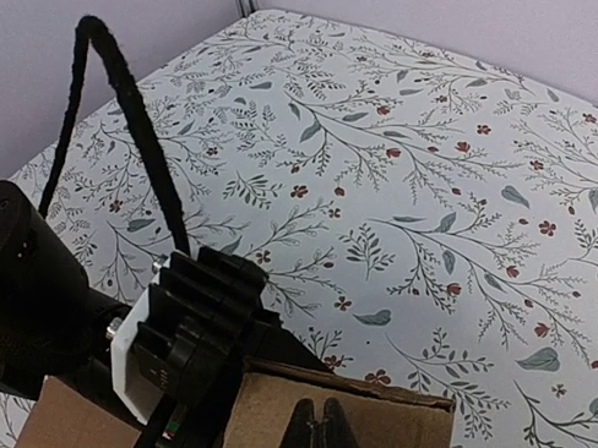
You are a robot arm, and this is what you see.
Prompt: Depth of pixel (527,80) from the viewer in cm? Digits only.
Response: 46.4

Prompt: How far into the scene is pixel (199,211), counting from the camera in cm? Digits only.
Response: 41.1

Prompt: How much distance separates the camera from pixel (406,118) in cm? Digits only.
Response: 44.9

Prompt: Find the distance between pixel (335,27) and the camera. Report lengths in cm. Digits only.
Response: 62.4

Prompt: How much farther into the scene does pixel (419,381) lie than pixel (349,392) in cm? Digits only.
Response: 17.2

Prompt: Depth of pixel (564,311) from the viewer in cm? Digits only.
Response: 27.7

